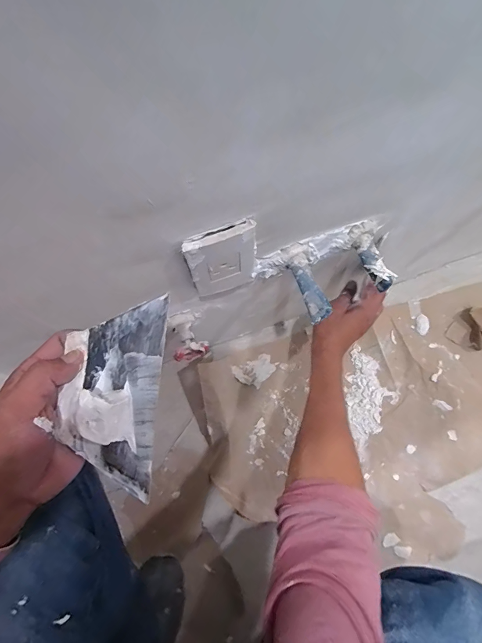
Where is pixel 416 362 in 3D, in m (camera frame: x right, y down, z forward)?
(0.342, 0.079, 0.677)

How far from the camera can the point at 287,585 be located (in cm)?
28.1

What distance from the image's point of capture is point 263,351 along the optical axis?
2.348ft

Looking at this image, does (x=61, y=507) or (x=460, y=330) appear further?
(x=460, y=330)

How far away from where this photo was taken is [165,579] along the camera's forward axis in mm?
581

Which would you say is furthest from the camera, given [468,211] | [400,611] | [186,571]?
[186,571]

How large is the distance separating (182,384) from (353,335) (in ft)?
1.211

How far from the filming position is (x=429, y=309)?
0.722 metres

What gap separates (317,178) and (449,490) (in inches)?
24.63

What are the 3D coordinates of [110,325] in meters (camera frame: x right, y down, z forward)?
(-0.102, 0.003, 0.273)

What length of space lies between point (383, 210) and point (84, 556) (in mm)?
488

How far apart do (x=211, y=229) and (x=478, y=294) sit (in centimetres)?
66.9

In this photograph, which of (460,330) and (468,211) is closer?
(468,211)

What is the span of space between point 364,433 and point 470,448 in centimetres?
17.8

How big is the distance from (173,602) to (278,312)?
1.711 ft

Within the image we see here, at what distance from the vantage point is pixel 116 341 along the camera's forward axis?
26.8cm

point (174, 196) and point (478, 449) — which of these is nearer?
point (174, 196)

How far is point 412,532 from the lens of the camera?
0.605 metres

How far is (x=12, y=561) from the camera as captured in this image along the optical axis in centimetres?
29.9

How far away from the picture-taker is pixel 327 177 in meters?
0.317

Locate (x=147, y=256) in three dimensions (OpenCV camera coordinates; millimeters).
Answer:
(-88, -61, 327)

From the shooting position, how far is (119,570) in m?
0.410

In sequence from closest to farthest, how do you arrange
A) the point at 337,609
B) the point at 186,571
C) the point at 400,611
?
the point at 337,609
the point at 400,611
the point at 186,571
